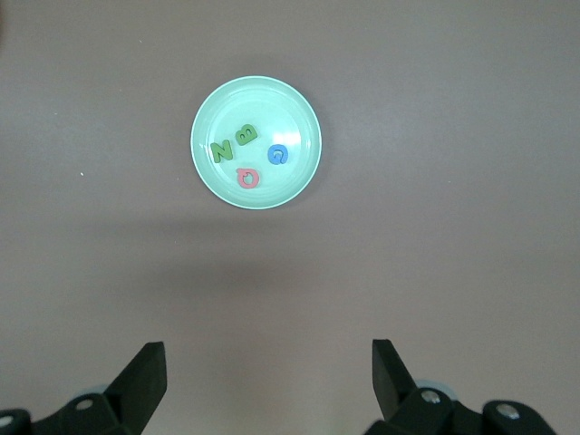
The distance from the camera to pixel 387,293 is 58.0 centimeters.
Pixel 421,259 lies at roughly 57.0 centimeters from the camera.
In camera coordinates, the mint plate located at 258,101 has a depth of 53.9 centimeters.
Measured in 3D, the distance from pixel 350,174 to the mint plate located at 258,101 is 18.1 centimeters.
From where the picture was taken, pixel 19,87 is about 55.1 centimeters away.
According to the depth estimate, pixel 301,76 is 53.6 centimeters from the camera.
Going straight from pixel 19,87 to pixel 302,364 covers 64.6 centimeters.
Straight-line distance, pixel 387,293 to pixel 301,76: 37.3 centimeters.
